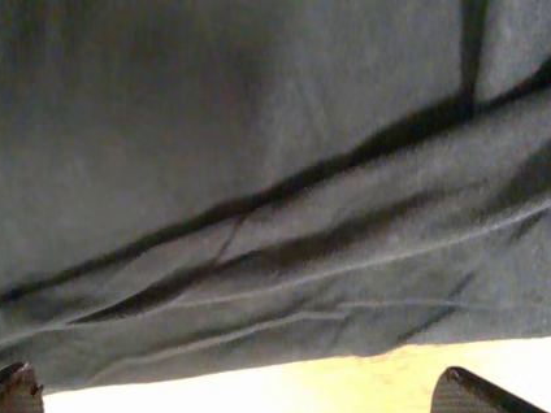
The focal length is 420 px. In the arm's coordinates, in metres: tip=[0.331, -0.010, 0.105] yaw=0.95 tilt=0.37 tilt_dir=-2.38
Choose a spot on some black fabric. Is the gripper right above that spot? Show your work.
Black fabric: at (160, 190)
Where the gripper would land: (325, 227)
Offset right in the picture ≈ -0.088 m
Offset up in the picture ≈ 0.008 m
Picture right, in the arm's axes = (cos(yaw), sin(yaw)) = (cos(0.95), sin(0.95)) = (0.582, 0.813)
Picture up, in the arm's axes = (-sin(yaw), cos(yaw)) = (-0.813, 0.582)
Move = offset right × picture right + offset up × picture up = -0.088 × (0.582, 0.813) + 0.008 × (-0.813, 0.582) = (-0.058, -0.067) m
Goal = tip + move = (0.331, -0.010) + (-0.058, -0.067) = (0.273, -0.077) m
Length of the move = √((-0.058)² + (-0.067)²) = 0.089 m
Lined up (within 0.02 m)? 0.089 ≥ 0.02, so no
